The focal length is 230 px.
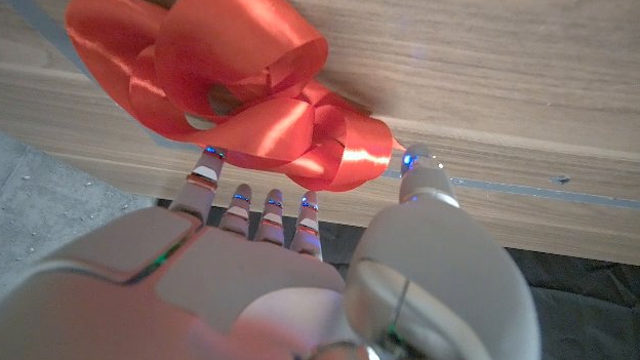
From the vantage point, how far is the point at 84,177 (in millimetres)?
392

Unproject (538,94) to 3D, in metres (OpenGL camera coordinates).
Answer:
(0.134, 0.048, -0.144)

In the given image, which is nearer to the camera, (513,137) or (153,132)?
(513,137)

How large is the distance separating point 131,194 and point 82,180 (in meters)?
0.098

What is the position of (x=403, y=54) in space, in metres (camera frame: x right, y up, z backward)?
(0.047, 0.065, -0.130)

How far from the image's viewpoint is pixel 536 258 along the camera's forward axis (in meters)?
0.574

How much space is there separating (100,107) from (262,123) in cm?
18.0

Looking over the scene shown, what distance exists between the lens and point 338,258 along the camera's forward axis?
0.552 meters

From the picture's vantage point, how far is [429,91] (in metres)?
0.151

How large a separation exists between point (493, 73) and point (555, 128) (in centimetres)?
8.0

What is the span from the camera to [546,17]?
108 millimetres

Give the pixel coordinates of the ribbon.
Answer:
(237, 89)

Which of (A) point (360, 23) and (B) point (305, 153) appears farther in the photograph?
(B) point (305, 153)

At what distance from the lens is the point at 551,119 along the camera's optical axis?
0.161 metres

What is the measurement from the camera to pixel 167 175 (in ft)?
1.142

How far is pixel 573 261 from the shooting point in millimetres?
574

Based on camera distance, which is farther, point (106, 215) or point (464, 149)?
point (106, 215)

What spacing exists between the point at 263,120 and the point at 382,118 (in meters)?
0.091
